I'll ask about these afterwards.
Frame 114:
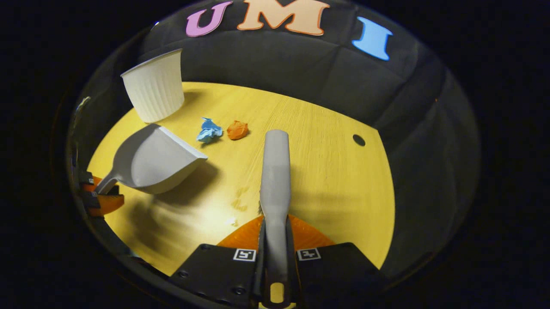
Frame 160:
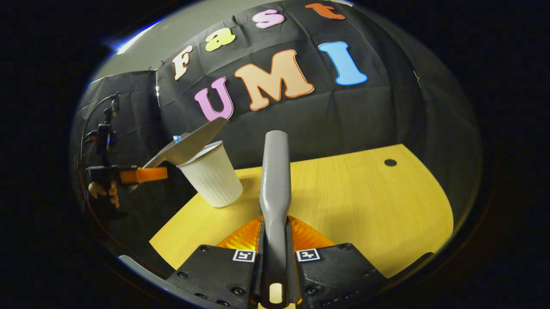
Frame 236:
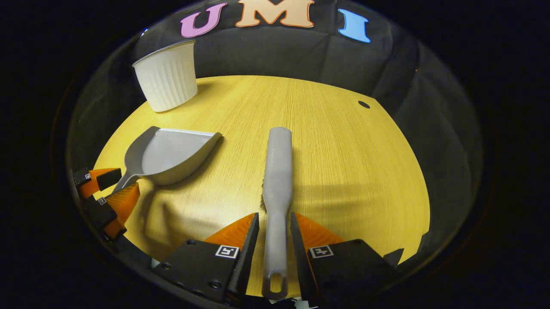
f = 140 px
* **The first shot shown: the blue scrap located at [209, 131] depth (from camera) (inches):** 13
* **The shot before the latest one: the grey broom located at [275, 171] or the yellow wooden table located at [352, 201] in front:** grey broom
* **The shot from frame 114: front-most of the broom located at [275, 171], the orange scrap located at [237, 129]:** broom
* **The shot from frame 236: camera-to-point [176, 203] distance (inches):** 7
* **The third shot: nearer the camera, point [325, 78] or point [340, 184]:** point [340, 184]
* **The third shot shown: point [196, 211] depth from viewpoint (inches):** 7
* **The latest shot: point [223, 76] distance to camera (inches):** 18
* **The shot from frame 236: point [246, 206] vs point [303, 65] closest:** point [246, 206]
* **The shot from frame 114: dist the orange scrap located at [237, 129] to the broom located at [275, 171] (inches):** 10
